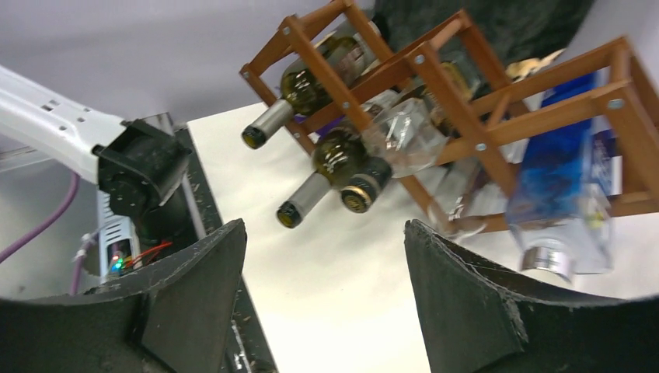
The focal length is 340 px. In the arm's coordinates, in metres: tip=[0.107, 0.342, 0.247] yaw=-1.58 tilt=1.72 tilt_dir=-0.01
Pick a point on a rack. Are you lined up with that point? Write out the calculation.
Rack: pixel (625, 100)
Going straight down, the gripper lands: below the image
Error right in the image: about 0.229 m
Error up in the image: about 0.133 m
Image right, in the arm's axes = (cos(yaw), sin(yaw)) = (cos(-1.58), sin(-1.58)) = (-0.009, -1.000)
Image up, in the arm's axes = (-sin(yaw), cos(yaw)) = (1.000, -0.009)
Move = error right * image right + error up * image up = 0.229 * (-0.009, -1.000) + 0.133 * (1.000, -0.009) = (0.131, -0.230) m
New position = tip + move = (0.107, 0.342) + (0.131, -0.230) = (0.238, 0.112) m
Distance to move = sqrt(0.131^2 + (-0.230)^2) = 0.265 m
Lined up (within 0.02 m)? 0.265 >= 0.02, so no
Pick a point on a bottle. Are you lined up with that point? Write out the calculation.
Bottle: pixel (346, 52)
Going straight down, the gripper lands: below the image
Error right in the image: about 0.027 m
Error up in the image: about 0.358 m
Image right, in the arm's axes = (cos(yaw), sin(yaw)) = (cos(-1.58), sin(-1.58)) = (-0.009, -1.000)
Image up, in the arm's axes = (-sin(yaw), cos(yaw)) = (1.000, -0.009)
Move = error right * image right + error up * image up = 0.027 * (-0.009, -1.000) + 0.358 * (1.000, -0.009) = (0.358, -0.030) m
New position = tip + move = (0.107, 0.342) + (0.358, -0.030) = (0.465, 0.312) m
Distance to move = sqrt(0.358^2 + (-0.030)^2) = 0.359 m
Lined up (within 0.02 m)? 0.359 >= 0.02, so no
